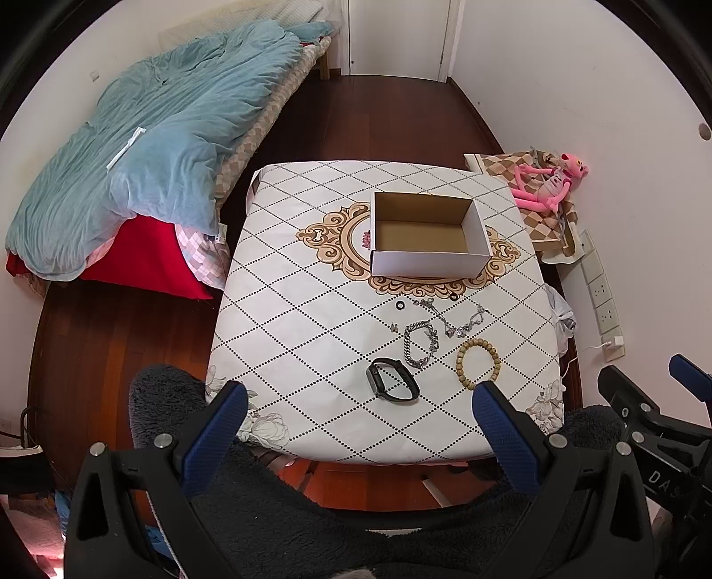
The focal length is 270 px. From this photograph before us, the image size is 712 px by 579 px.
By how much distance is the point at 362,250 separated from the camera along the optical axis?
0.45 meters

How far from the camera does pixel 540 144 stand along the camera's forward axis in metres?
0.85

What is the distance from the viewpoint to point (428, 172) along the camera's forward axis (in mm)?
542

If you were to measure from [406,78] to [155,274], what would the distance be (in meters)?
2.46

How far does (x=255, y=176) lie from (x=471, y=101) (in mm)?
1805

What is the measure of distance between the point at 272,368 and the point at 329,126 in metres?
1.51

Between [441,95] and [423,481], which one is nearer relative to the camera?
[423,481]

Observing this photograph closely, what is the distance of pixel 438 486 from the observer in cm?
65.9

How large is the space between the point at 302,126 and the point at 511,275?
1511 millimetres

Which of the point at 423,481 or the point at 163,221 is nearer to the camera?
the point at 163,221

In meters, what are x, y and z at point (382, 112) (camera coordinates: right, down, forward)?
(0.152, -1.230, 1.458)

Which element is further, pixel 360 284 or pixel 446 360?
pixel 360 284

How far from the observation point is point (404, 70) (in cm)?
173.2

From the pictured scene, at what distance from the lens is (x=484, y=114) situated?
1324 mm

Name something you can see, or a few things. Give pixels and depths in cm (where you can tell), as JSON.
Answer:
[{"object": "thin silver chain", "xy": [460, 332]}, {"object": "blue quilt", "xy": [156, 147], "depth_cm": 37.7}, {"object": "patterned table", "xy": [312, 321], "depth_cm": 40.0}, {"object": "silver chain bracelet", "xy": [419, 344]}, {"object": "black wristband", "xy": [393, 385], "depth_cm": 36.2}, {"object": "wooden bead bracelet", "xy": [477, 362]}]

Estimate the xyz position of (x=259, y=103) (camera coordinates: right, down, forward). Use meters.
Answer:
(-0.301, -0.603, 0.625)

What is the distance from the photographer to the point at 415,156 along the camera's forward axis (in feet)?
4.11

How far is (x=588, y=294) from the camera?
683 mm
